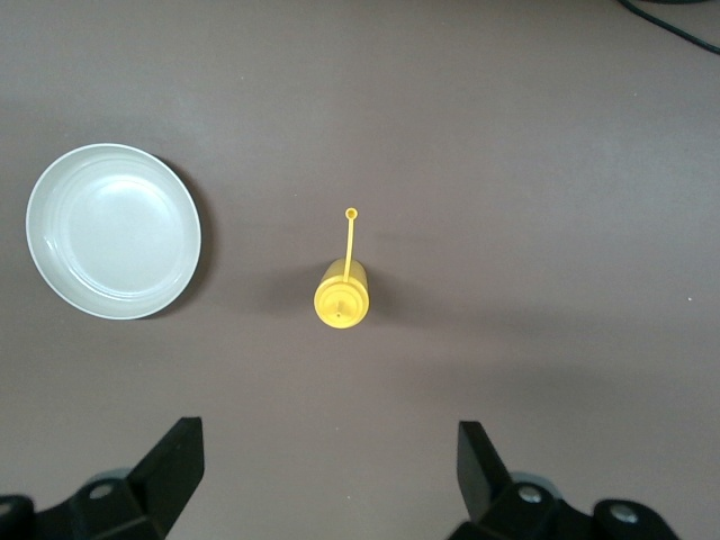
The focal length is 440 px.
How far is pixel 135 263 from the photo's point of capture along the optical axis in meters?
0.512

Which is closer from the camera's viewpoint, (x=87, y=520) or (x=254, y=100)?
(x=87, y=520)

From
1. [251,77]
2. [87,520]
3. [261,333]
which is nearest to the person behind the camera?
[87,520]

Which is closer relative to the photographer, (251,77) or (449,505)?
(251,77)

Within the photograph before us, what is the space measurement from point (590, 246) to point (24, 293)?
68.1 centimetres

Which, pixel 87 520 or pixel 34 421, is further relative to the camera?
pixel 34 421

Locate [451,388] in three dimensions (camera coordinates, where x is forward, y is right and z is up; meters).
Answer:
(0.536, 0.109, -0.144)

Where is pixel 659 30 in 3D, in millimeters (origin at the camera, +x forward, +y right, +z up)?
(475, 327, 266)

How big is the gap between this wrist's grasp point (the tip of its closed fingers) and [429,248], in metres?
0.369

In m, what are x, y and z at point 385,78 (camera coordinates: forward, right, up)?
(0.484, 0.025, 0.217)

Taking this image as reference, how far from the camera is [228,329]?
528 millimetres

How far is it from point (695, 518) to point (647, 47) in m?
0.584

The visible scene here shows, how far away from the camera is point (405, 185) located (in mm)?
501

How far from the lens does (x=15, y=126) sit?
495 mm

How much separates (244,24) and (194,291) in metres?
0.310

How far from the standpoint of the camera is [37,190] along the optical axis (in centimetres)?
48.2

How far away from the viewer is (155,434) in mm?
550

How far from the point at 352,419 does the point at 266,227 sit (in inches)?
10.18

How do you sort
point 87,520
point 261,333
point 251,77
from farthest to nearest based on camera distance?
point 261,333 → point 251,77 → point 87,520

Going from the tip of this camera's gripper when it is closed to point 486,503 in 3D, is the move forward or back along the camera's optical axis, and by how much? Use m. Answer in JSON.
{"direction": "back", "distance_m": 0.050}

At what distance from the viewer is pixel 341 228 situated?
50.9cm

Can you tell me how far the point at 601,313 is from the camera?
0.519 m

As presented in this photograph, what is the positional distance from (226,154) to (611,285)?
477mm

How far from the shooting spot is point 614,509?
9.7 cm

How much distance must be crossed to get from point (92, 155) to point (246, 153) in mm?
170

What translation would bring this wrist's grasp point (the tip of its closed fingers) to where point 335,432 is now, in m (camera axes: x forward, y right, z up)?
(0.383, -0.023, -0.142)

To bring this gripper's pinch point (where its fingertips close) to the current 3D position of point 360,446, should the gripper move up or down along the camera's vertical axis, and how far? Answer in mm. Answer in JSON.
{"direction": "down", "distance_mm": 160}
